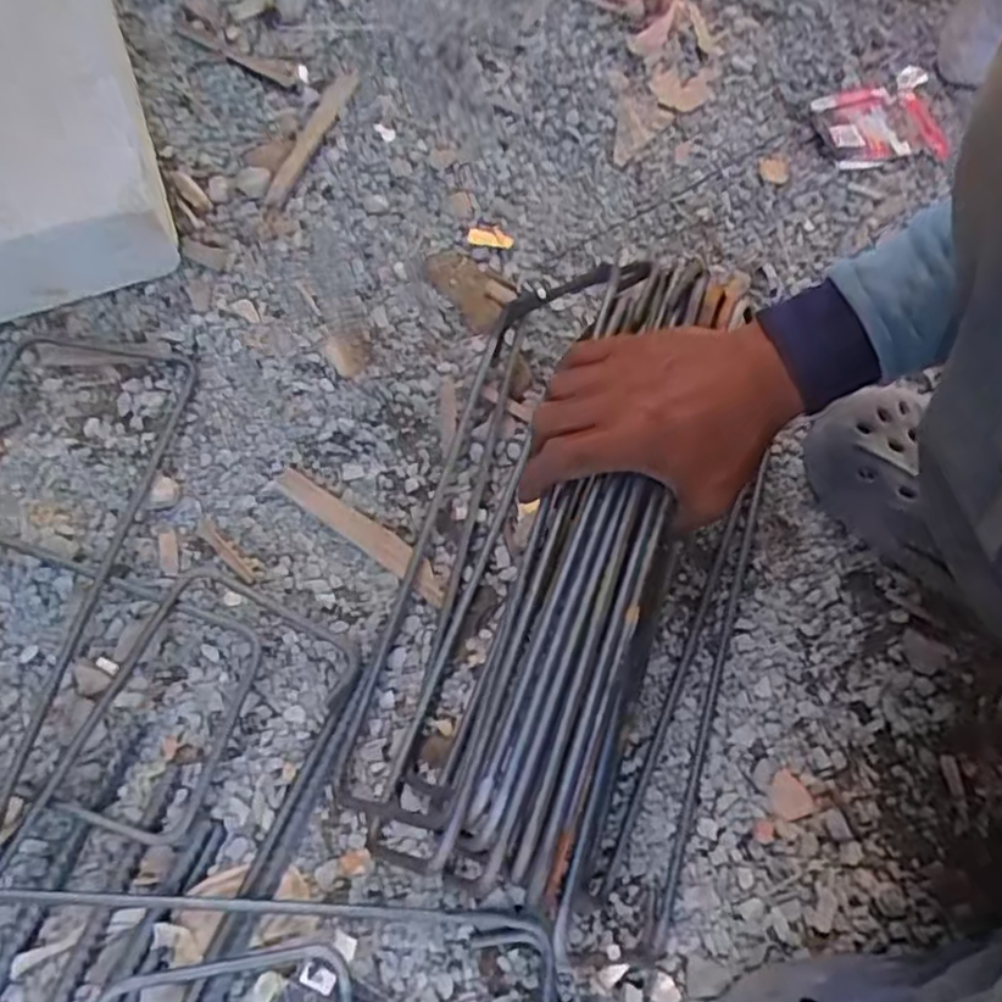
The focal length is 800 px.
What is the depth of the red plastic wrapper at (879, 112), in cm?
71.5
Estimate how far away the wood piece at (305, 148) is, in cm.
68.0
